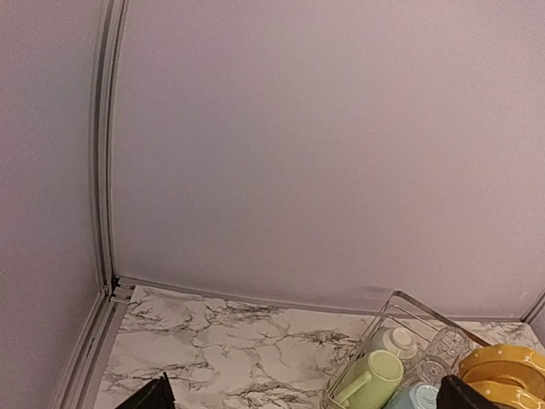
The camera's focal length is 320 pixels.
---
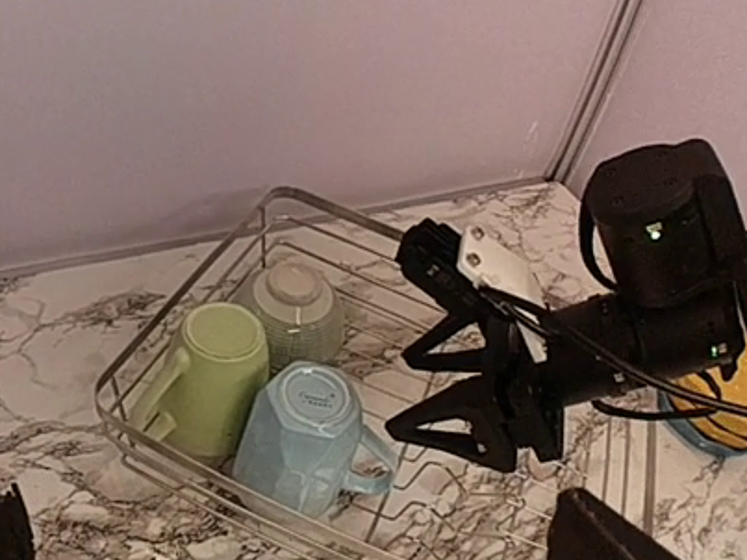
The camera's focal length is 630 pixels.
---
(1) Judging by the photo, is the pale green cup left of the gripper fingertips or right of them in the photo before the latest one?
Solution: right
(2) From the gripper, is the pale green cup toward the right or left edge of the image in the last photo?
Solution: left
